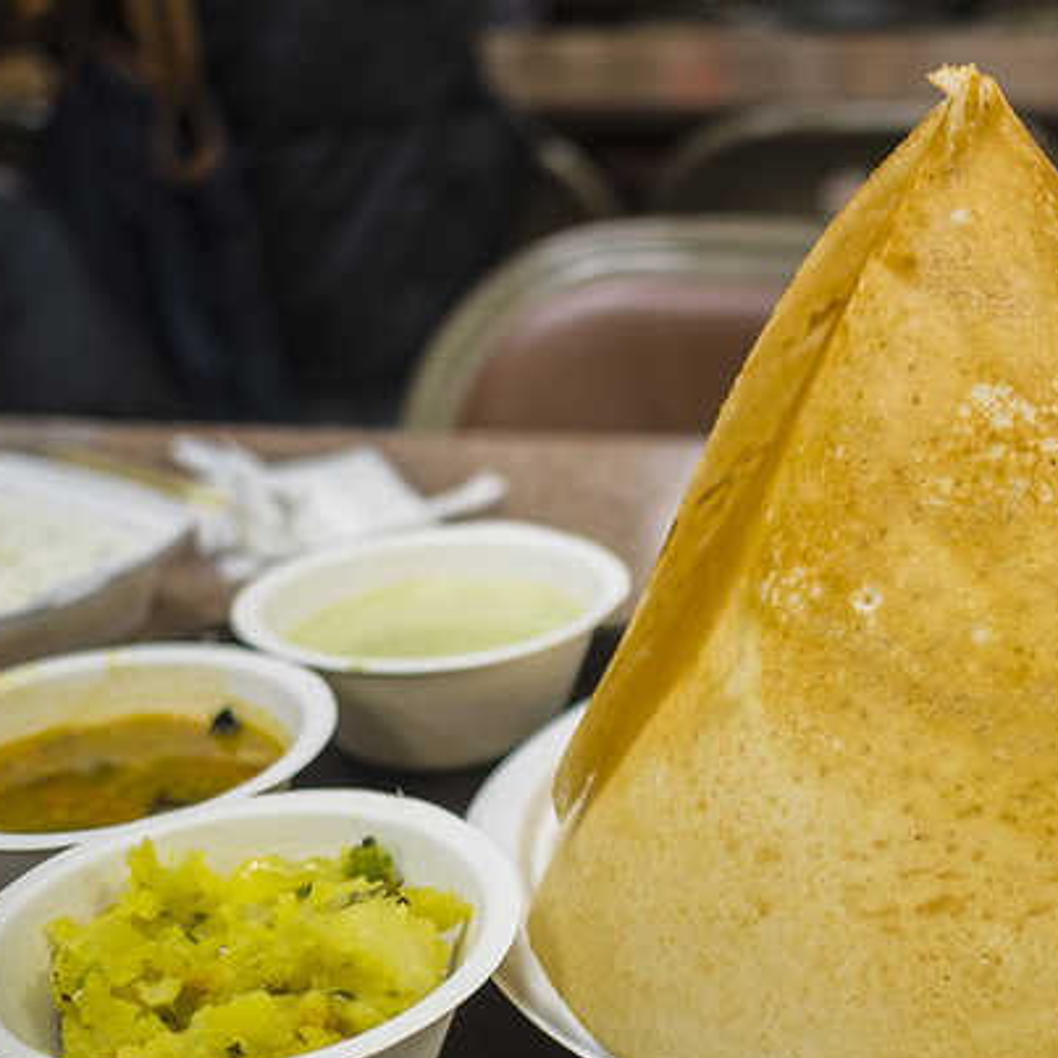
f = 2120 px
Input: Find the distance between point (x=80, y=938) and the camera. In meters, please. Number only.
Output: 0.438
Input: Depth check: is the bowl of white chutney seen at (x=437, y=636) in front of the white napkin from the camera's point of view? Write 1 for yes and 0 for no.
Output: 1
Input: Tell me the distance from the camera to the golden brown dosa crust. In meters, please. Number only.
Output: 0.414
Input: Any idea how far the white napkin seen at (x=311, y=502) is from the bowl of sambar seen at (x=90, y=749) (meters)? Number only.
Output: 0.206
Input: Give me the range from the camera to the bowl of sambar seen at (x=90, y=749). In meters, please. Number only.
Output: 0.540
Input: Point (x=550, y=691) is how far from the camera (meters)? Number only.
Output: 0.574
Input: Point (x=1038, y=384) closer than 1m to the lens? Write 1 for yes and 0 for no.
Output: 1
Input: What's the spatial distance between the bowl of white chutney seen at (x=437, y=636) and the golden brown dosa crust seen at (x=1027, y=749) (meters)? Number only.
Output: 0.234
